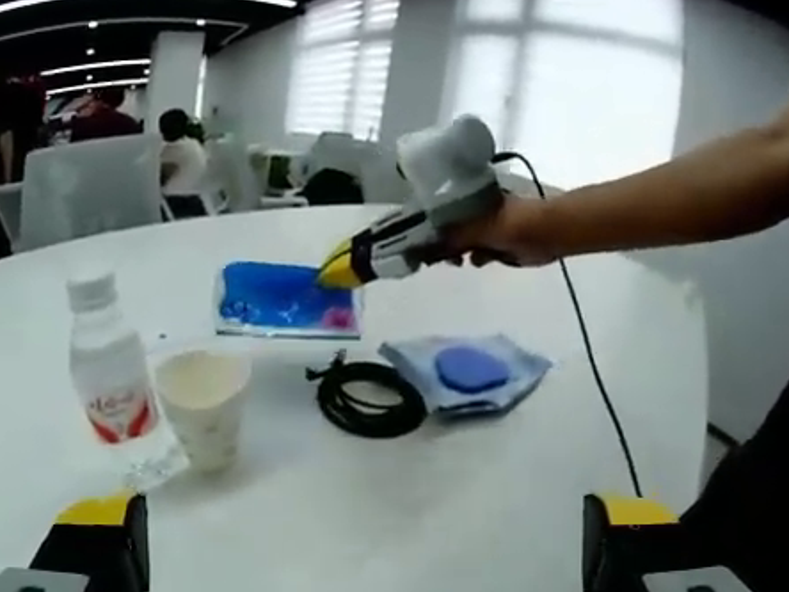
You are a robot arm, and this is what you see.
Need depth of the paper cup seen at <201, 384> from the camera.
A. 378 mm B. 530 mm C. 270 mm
C
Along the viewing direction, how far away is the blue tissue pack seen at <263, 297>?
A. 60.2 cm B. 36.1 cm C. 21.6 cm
B
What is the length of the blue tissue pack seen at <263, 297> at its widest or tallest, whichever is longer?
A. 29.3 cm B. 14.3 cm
B
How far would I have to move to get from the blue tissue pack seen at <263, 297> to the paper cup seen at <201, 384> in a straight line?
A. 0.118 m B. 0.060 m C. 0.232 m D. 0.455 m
A
